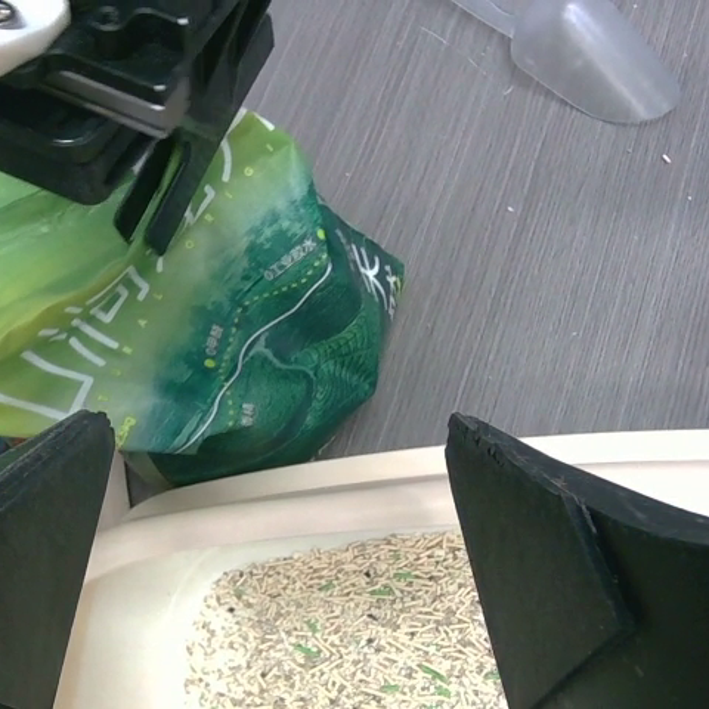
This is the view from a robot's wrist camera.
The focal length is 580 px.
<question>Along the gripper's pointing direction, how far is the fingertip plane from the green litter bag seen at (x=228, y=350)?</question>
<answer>0.088 meters</answer>
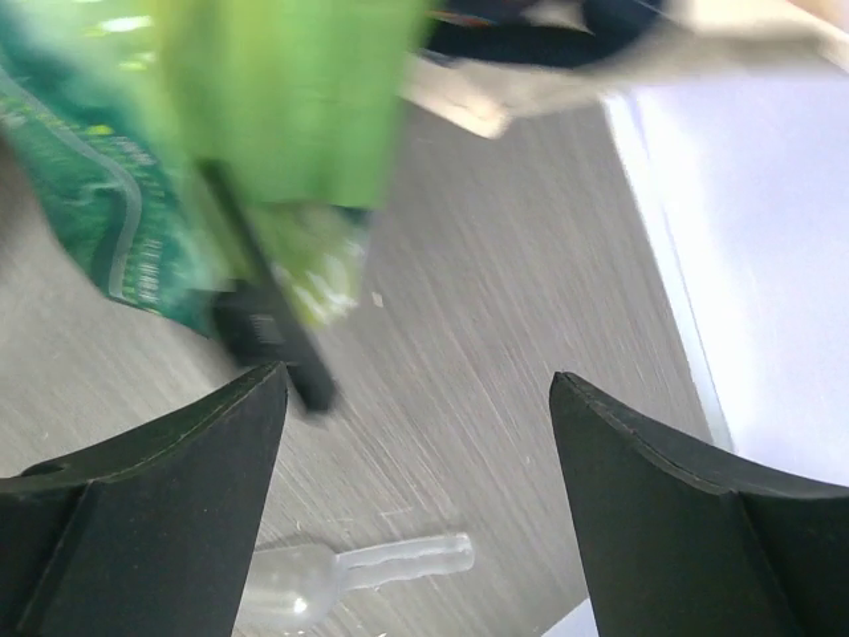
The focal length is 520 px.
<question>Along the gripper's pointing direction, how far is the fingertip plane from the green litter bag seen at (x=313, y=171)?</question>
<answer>0.082 meters</answer>
